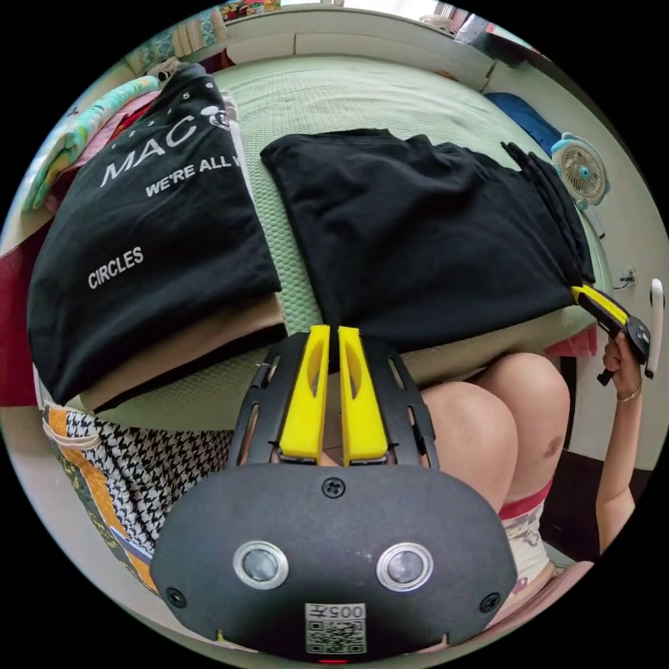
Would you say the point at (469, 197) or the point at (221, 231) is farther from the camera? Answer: the point at (469, 197)
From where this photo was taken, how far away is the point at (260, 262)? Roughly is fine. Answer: 165 millimeters
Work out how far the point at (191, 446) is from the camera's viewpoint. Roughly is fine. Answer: 431 millimeters
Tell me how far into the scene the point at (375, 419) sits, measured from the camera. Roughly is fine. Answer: 74 millimeters
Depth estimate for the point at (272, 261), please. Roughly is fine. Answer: 174 millimeters
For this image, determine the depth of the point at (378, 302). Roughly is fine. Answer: 228 millimeters
